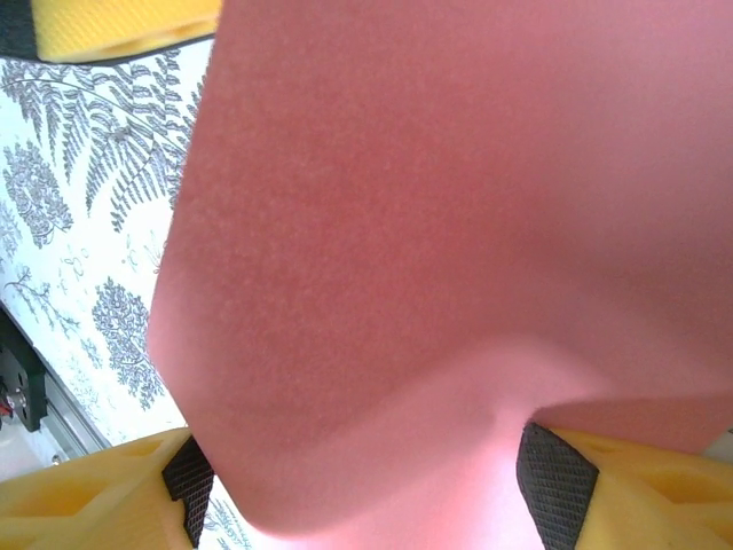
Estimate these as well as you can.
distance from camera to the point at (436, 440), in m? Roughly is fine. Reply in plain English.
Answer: From the lens, the point at (436, 440) is about 0.09 m away.
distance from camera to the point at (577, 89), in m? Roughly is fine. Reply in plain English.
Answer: From the lens, the point at (577, 89) is about 0.07 m away.
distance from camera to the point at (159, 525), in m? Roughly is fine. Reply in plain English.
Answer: From the lens, the point at (159, 525) is about 0.07 m away.
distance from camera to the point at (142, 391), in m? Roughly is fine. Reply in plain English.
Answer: From the lens, the point at (142, 391) is about 0.20 m away.
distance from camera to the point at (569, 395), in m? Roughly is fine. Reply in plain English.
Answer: From the lens, the point at (569, 395) is about 0.08 m away.
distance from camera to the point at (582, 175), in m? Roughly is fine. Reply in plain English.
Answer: From the lens, the point at (582, 175) is about 0.07 m away.
